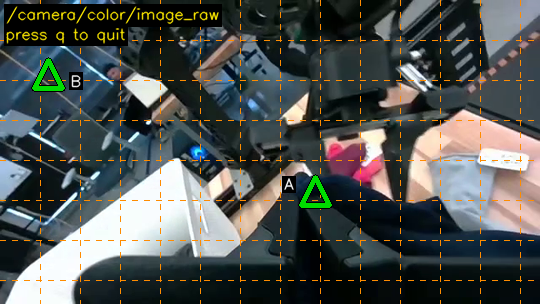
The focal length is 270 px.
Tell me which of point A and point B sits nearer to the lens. Point A
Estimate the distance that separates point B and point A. Roughly 465.0 centimeters
